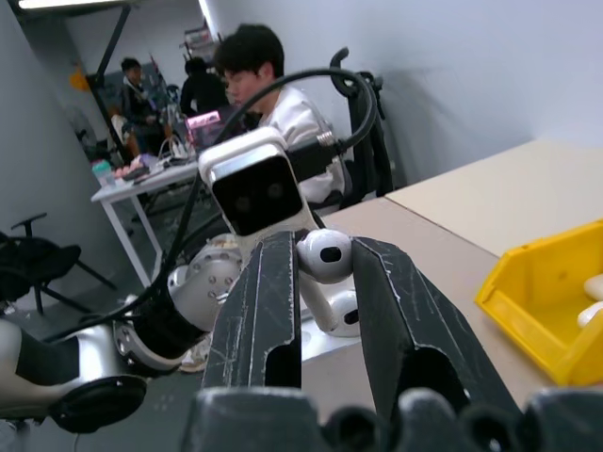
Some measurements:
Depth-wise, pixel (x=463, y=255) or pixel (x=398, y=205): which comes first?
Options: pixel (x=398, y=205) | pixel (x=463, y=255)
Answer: pixel (x=463, y=255)
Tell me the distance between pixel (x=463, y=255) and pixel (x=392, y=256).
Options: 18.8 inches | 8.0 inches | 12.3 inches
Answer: 18.8 inches
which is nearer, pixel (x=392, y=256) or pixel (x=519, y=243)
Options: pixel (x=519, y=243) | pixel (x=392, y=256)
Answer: pixel (x=392, y=256)
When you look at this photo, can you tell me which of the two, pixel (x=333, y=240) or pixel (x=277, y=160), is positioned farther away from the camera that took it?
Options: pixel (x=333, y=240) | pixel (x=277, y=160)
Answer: pixel (x=277, y=160)
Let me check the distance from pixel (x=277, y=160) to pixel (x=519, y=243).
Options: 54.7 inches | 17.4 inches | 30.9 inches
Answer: 17.4 inches
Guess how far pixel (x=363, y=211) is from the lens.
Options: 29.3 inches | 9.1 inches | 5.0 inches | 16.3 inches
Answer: 29.3 inches
